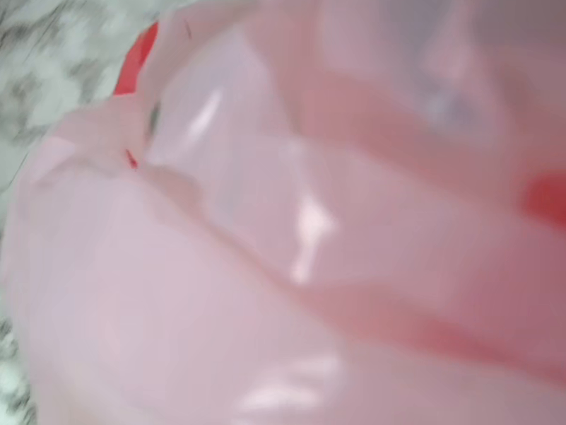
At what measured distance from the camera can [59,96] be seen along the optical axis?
269 mm

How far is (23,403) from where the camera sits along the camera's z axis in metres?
0.24

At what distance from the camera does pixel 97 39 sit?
0.887ft

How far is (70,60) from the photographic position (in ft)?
0.89
